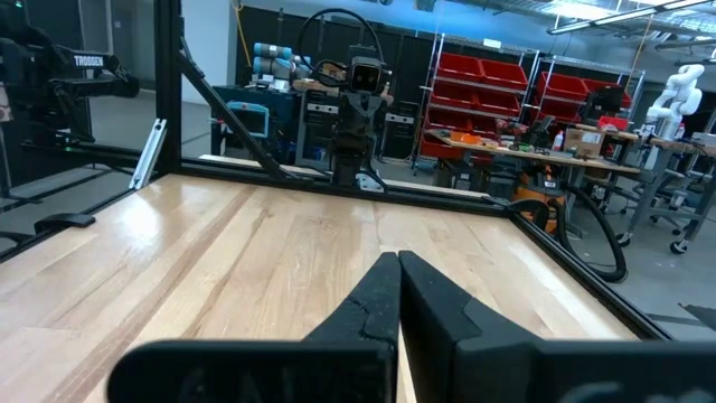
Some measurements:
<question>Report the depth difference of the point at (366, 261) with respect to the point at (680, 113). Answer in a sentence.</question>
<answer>Depth difference is -7.4 feet.</answer>
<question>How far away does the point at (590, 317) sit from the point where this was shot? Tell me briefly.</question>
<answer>1.5 feet, roughly.</answer>
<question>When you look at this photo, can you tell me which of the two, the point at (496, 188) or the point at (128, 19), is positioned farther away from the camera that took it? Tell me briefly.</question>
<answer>Farther: the point at (128, 19)</answer>
